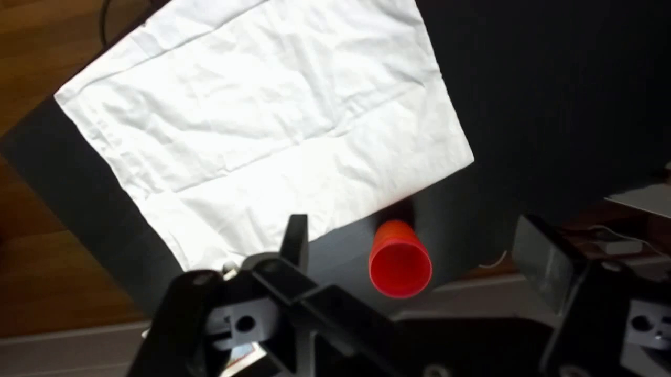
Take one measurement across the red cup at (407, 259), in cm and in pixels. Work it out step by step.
Actual size: about 7.9 cm
Edges: (369, 259), (429, 259)
Apparent size = 429 - 369 = 60 px
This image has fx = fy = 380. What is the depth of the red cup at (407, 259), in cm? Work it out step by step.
Distance = focal length * actual size / apparent size = 380 * 7.9 / 60 = 50.0 cm
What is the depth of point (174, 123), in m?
0.53
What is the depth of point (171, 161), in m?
0.55
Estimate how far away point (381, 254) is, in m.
0.54
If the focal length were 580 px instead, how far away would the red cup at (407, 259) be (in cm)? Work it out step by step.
Distance = focal length * actual size / apparent size = 580 * 7.9 / 60 = 76.4 cm
